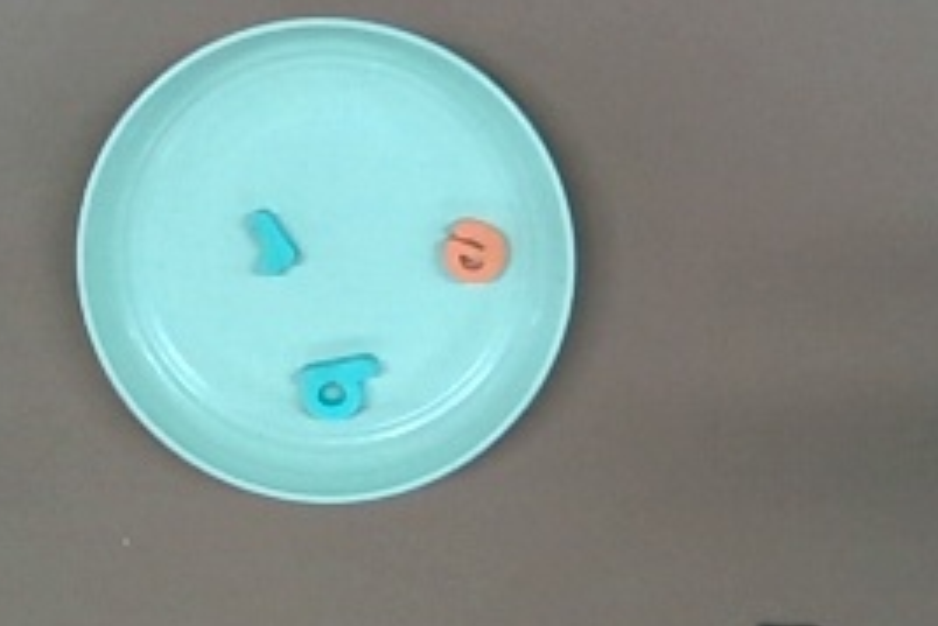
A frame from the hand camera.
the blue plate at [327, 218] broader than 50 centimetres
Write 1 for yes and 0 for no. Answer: 0
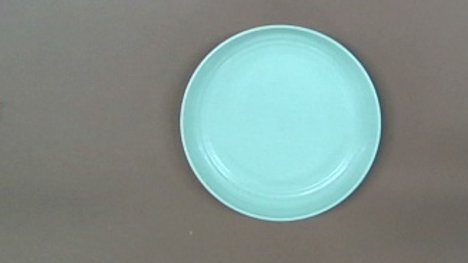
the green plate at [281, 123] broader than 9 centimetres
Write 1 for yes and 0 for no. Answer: 1
